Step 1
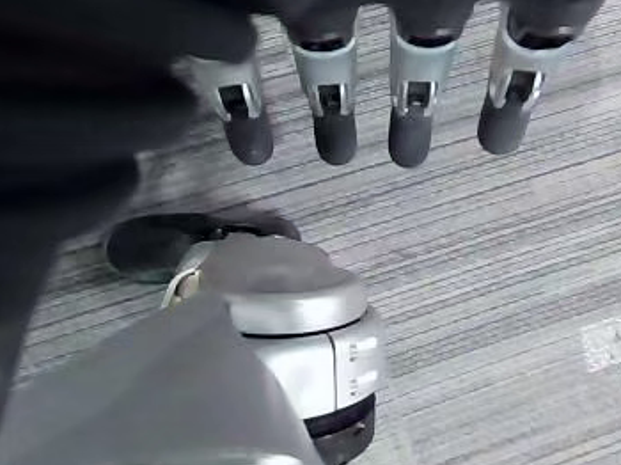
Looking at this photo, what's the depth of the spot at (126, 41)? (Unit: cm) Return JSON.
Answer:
{"value_cm": 7.2}
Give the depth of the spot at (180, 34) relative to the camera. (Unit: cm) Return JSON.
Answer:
{"value_cm": 7.3}
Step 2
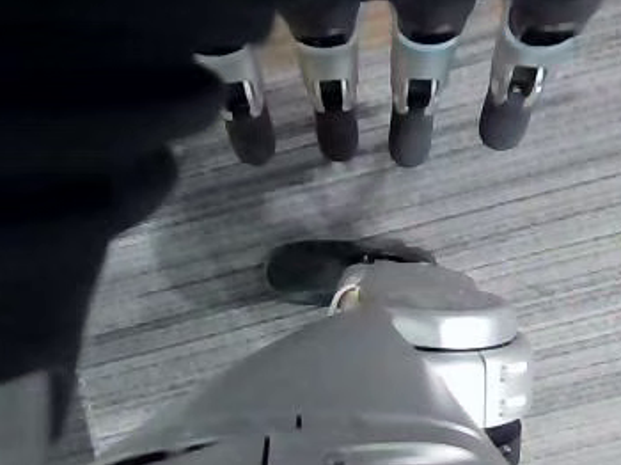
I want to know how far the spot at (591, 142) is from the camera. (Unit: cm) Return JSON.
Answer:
{"value_cm": 59.1}
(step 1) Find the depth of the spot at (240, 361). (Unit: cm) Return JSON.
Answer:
{"value_cm": 25.9}
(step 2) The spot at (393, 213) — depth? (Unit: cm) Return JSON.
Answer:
{"value_cm": 60.1}
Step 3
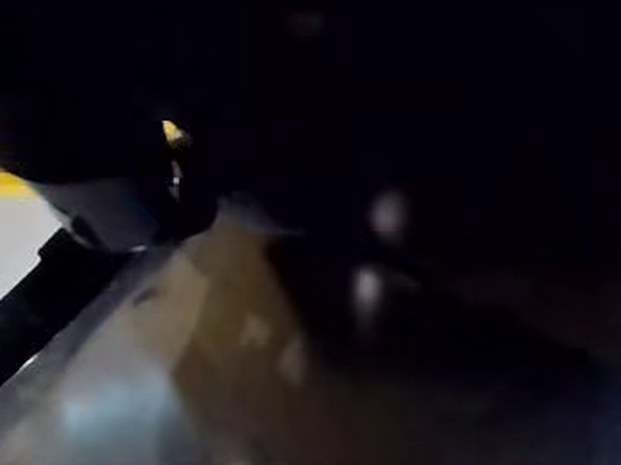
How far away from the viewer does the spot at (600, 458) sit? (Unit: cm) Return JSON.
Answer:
{"value_cm": 7.0}
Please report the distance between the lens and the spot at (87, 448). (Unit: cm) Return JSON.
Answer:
{"value_cm": 10.8}
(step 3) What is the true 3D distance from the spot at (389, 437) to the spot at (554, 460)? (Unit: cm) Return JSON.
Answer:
{"value_cm": 2.1}
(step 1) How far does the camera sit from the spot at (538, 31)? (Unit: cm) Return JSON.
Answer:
{"value_cm": 11.5}
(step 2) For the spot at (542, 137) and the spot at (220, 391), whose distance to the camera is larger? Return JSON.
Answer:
{"value": "spot at (542, 137)"}
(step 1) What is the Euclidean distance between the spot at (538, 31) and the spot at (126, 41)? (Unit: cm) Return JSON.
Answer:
{"value_cm": 8.5}
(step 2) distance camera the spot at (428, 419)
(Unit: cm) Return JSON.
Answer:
{"value_cm": 14.3}
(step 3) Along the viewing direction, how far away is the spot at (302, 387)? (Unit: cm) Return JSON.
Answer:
{"value_cm": 9.0}
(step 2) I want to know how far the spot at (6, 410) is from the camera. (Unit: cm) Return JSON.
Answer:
{"value_cm": 9.4}
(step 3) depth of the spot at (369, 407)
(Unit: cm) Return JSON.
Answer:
{"value_cm": 7.9}
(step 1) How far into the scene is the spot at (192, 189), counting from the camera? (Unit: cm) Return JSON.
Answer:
{"value_cm": 57.0}
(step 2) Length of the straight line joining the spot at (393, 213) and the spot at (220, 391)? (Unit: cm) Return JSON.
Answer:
{"value_cm": 46.1}
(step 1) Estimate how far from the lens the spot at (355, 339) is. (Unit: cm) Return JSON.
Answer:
{"value_cm": 29.2}
